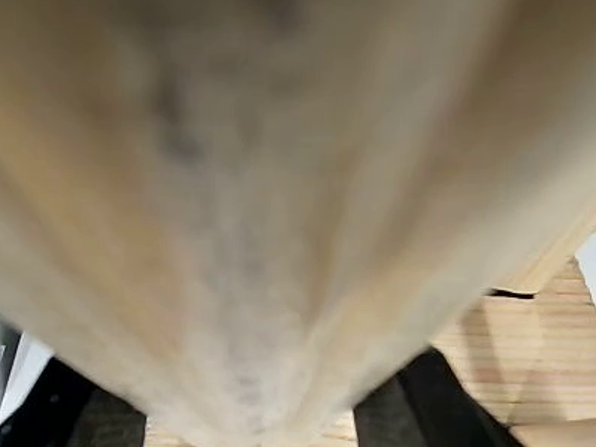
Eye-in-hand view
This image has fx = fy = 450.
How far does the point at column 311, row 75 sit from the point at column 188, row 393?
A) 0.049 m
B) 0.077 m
A
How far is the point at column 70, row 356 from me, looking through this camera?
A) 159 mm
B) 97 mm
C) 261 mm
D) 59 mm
D
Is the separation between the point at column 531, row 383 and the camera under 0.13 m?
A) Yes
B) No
B
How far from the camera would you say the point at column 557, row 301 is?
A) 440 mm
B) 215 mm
B
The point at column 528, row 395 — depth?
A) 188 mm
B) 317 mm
A
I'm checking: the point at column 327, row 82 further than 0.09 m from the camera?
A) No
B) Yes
A
